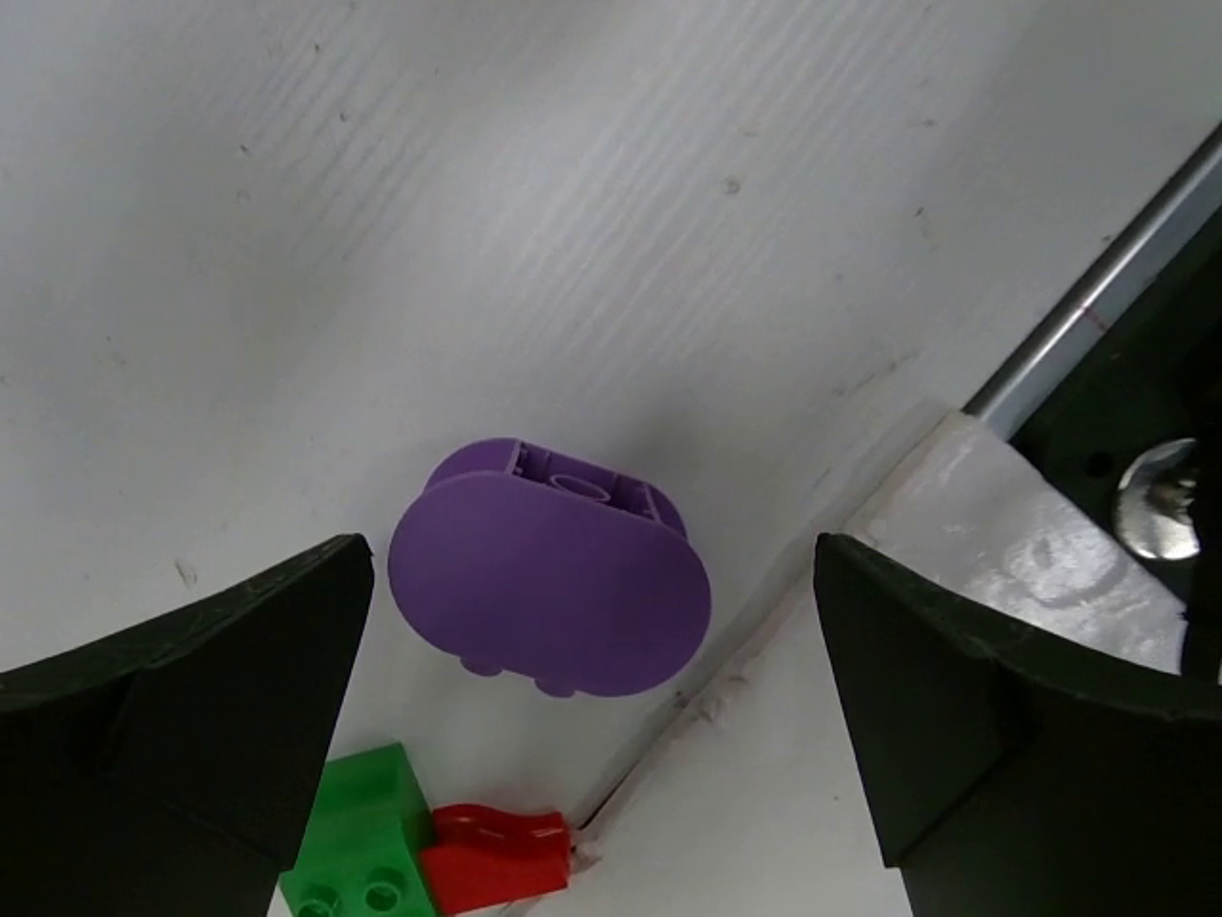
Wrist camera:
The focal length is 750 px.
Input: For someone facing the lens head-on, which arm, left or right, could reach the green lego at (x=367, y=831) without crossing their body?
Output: Right.
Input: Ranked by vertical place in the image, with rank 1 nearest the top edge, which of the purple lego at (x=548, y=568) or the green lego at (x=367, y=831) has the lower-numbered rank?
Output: The purple lego.
